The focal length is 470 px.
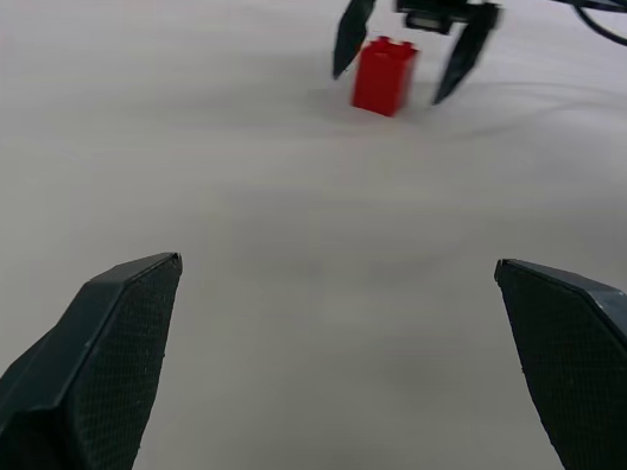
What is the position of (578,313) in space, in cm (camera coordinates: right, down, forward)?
(4.2, 1.3, 7.5)

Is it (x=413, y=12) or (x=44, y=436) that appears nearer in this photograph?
(x=44, y=436)

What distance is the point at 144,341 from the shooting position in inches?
3.09

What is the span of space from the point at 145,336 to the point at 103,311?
0.013m

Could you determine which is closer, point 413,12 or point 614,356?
point 614,356

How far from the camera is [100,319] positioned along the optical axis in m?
0.067

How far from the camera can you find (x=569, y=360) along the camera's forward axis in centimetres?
7.6

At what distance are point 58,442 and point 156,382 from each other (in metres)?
0.029

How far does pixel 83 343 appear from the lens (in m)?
0.063

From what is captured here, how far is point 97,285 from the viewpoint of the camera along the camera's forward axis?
77mm

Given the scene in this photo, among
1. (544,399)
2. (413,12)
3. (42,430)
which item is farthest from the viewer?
(413,12)

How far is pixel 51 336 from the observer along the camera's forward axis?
0.065 m

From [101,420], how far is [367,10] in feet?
1.084

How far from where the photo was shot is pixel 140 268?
0.086m

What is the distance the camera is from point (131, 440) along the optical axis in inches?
2.83

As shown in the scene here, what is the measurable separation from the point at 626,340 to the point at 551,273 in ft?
0.077

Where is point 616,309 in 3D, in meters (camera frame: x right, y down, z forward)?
(0.047, 0.012, 0.072)

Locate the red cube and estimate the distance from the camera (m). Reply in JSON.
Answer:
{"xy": [385, 74], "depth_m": 0.305}
